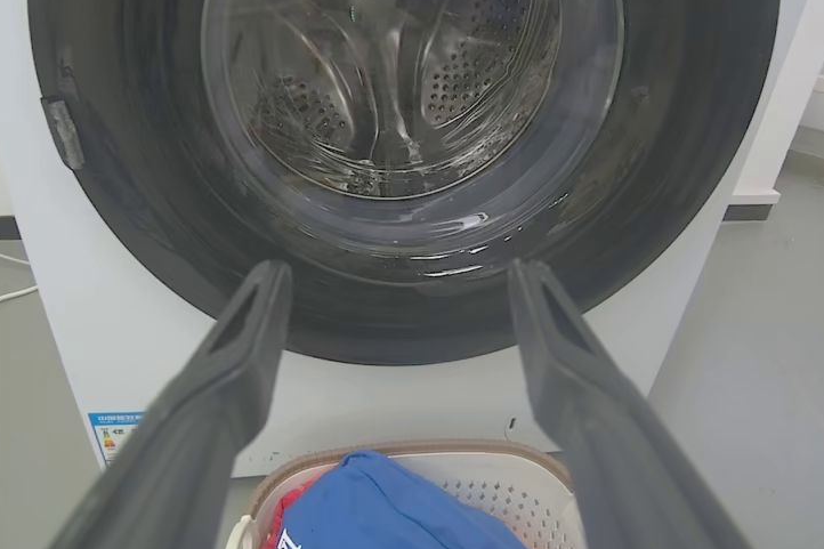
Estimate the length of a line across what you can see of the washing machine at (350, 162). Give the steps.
Actual span ≈ 54.7 cm
Edges: (1, 162), (733, 162)
Apparent span = 733 − 1 = 732 px
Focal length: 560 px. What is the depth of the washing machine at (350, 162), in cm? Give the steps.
Distance from the camera = focal length × actual span ÷ apparent span = 560 × 54.7 ÷ 732 = 41.8 cm
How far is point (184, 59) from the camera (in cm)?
39.1
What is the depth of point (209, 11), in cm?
38.5
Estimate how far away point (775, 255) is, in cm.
119.3
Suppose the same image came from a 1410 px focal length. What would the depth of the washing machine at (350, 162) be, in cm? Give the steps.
Distance from the camera = focal length × actual span ÷ apparent span = 1410 × 54.7 ÷ 732 = 105.4 cm
